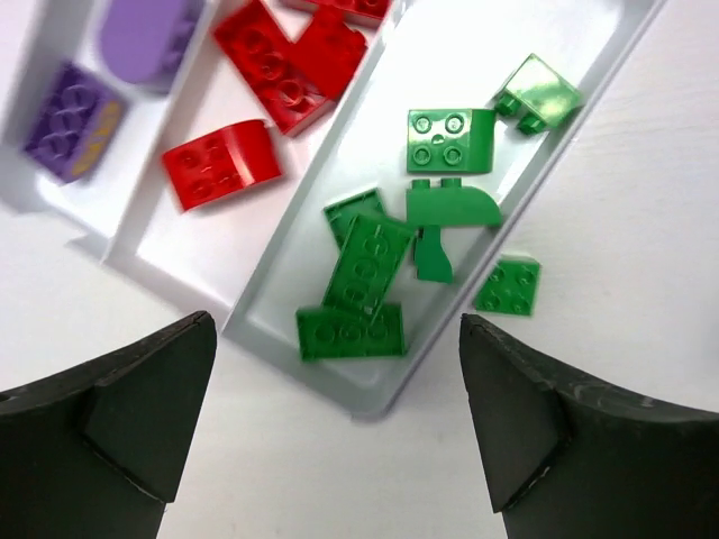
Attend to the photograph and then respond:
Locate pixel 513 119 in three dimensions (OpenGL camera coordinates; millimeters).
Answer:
(89, 84, -239)

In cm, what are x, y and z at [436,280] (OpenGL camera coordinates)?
(4.8, -0.4, -24.8)

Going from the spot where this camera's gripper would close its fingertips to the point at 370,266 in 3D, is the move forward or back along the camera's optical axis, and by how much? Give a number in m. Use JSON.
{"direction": "forward", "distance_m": 0.088}

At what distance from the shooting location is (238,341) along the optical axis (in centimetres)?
25.6

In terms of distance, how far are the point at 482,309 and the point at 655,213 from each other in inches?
4.37

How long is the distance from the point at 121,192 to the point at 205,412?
159 mm

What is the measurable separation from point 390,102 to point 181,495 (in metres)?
0.314

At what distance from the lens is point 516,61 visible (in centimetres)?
23.3

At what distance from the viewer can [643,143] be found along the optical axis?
9.41 inches

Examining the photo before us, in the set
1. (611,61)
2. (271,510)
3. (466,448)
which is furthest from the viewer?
(271,510)

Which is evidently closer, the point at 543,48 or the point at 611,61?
the point at 611,61

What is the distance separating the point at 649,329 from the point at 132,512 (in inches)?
11.08

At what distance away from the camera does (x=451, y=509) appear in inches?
12.00

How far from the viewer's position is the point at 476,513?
0.303 metres

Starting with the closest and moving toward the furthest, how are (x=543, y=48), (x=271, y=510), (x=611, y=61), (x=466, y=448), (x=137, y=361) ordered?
(x=137, y=361), (x=611, y=61), (x=543, y=48), (x=466, y=448), (x=271, y=510)

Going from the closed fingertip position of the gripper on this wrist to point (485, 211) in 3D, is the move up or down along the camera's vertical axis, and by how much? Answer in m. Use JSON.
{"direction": "up", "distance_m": 0.048}

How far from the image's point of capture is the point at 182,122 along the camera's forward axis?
25.0 centimetres

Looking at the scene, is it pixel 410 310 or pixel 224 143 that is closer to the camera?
pixel 224 143

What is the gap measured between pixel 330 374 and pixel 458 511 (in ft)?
0.452

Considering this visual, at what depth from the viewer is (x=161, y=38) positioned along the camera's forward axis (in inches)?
8.73

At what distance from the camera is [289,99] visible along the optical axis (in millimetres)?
234

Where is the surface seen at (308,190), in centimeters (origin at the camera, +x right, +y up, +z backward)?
(-2.5, 4.9, -25.7)

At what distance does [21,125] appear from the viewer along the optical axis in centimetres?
24.9

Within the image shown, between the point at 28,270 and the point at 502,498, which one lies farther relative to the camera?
the point at 28,270

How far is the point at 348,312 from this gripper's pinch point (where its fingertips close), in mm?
101

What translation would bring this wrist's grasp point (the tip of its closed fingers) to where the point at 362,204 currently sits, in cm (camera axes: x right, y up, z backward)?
(1.1, 5.4, -9.0)

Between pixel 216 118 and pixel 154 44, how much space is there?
0.048 meters
